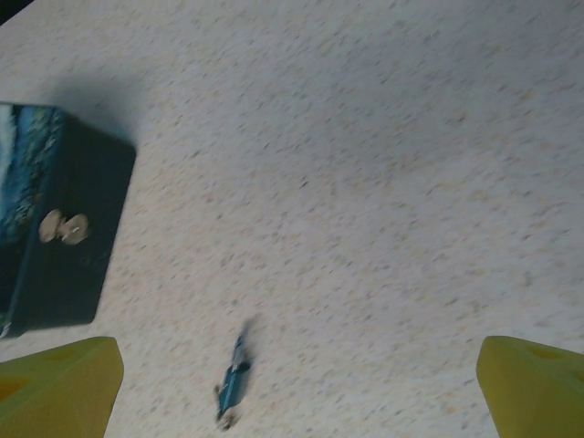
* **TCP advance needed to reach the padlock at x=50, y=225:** 163 millimeters.
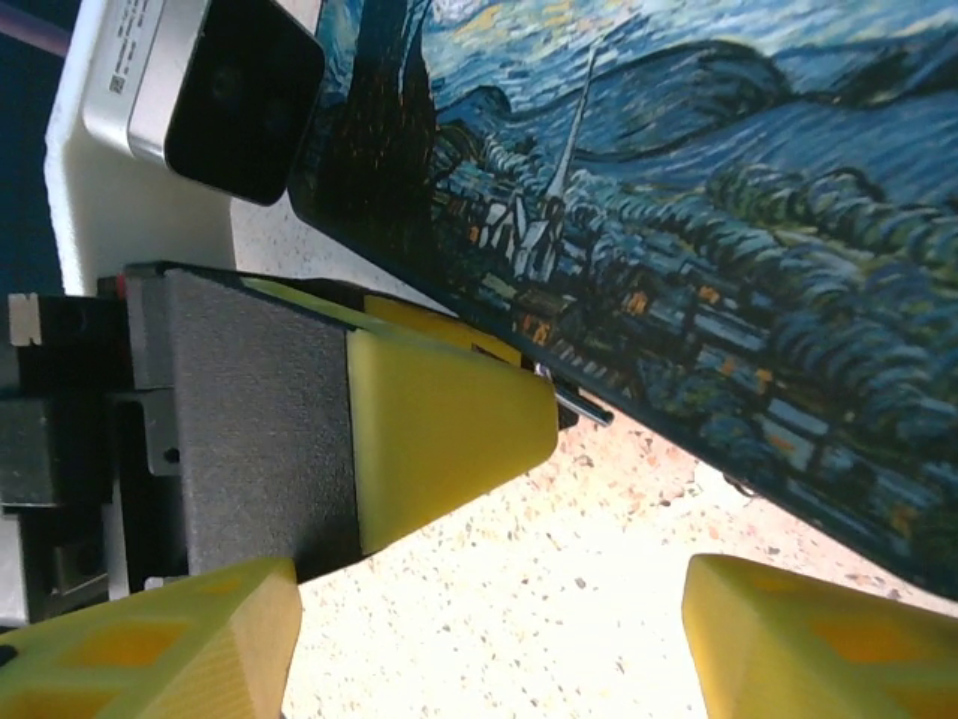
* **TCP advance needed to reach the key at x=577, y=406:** 57 millimeters.
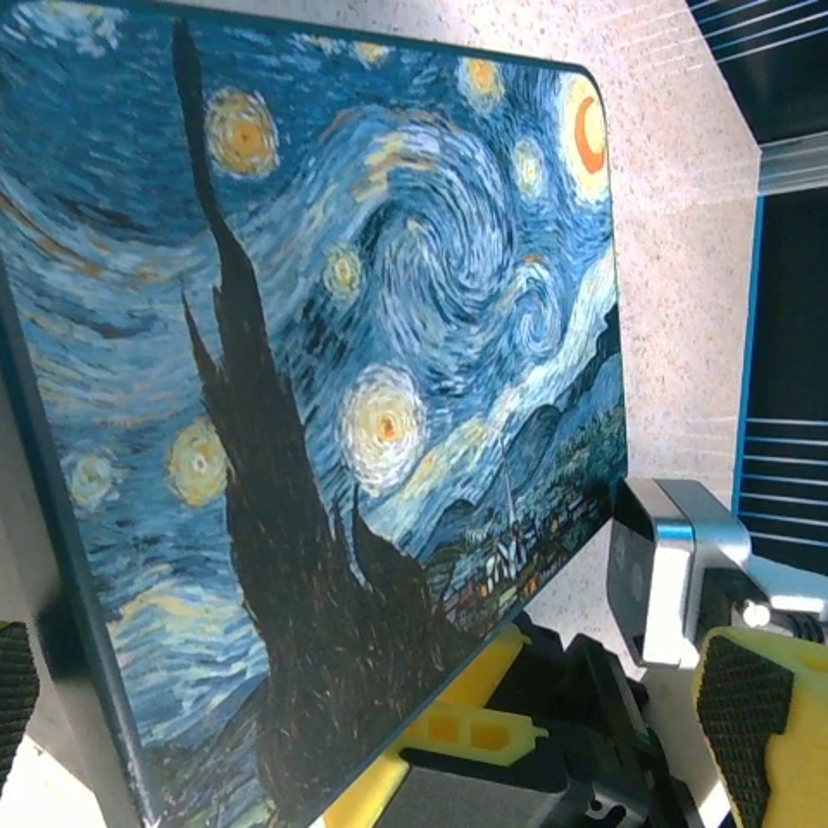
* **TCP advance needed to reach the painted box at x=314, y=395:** 33 millimeters.
